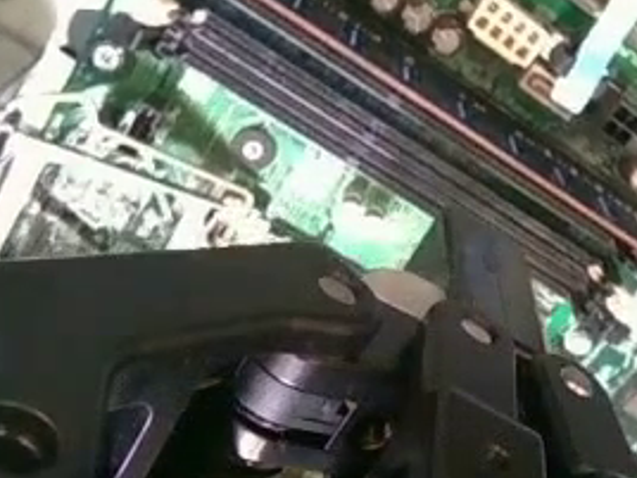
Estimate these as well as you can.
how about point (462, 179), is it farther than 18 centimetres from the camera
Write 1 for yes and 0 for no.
1
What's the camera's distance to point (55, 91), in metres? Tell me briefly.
Point (55, 91) has a depth from the camera of 0.257 metres.
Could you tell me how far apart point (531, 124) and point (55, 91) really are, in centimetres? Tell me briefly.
The distance from point (531, 124) to point (55, 91) is 12.5 centimetres.
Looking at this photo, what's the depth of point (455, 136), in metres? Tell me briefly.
The camera is separated from point (455, 136) by 0.244 metres.
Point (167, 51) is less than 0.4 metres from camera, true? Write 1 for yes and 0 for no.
1
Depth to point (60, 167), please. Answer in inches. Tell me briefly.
Point (60, 167) lies at roughly 10.6 inches from the camera.
